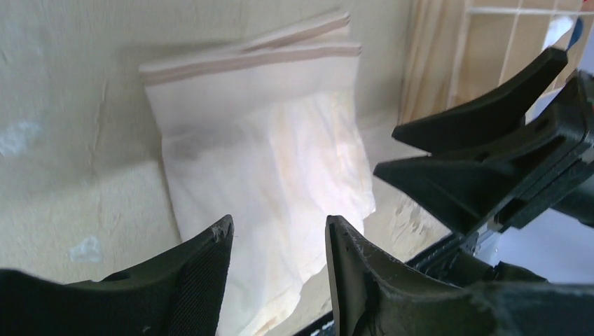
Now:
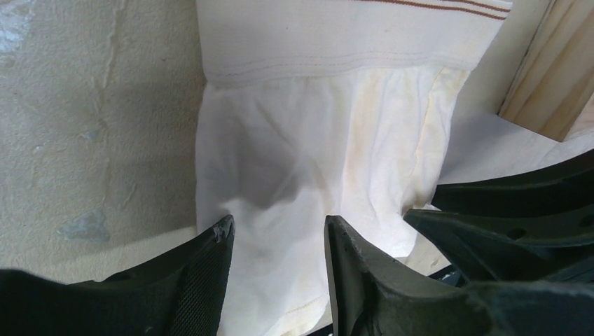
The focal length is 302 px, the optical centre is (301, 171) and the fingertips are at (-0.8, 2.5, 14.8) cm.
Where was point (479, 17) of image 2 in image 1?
[343, 58]
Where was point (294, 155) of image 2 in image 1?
[236, 173]
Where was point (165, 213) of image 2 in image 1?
[143, 234]
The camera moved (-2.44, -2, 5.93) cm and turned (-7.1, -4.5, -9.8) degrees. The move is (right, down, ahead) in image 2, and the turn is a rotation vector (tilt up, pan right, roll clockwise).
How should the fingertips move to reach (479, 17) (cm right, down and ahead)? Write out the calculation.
Match in image 1: (343, 58)
Lens distortion: small
Corrected for the turn = (343, 58) rotated by (7.1, 4.5, 9.8) degrees = (394, 23)
Disparity in x = 394 − 479 = -85 px
Pixels from centre = 394 − 301 = 93 px
Depth = (focal length × move right − pixels from centre × move ahead) / disparity = (302 × (-2.44) − 93 × 5.93) / (-85) = (-736.88 − 551.49) / (-85) = -1288.37 / (-85) = 15.2 cm
Right of the camera = (x − centre x) × depth / focal length = (479 − 301) × 15.2 / 302 = 9.0 cm
Down from the camera = (y − centre y) × depth / focal length = (17 − 171) × 15.2 / 302 = -7.8 cm
Offset = (right, down, depth) − fingertips = (9.0, -7.8, 15.2) − (-0.8, 2.5, 14.8) = (9.8, -10.3, 0.4) cm
Between the fingers? no
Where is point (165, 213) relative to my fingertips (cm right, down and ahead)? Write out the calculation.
Match in image 1: (143, 234)
Lens distortion: small
Corrected for the turn = (143, 234) rotated by (7.1, 4.5, 9.8) degrees = (169, 170)
Disparity in y = 170 − 213 = -43 px
Pixels from centre = 170 − 171 = -1 px
Depth = (focal length × move down − pixels from centre × move ahead) / disparity = (302 × (-2) − (-1) × 5.93) / (-43) = (-604 − (-5.93)) / (-43) = -598.07 / (-43) = 13.9 cm
Right of the camera = (x − centre x) × depth / focal length = (165 − 301) × 13.9 / 302 = -6.3 cm
Down from the camera = (y − centre y) × depth / focal length = (213 − 171) × 13.9 / 302 = 1.9 cm
Offset = (right, down, depth) − fingertips = (-6.3, 1.9, 13.9) − (-0.8, 2.5, 14.8) = (-5.5, -0.6, -0.9) cm
Between the fingers? no
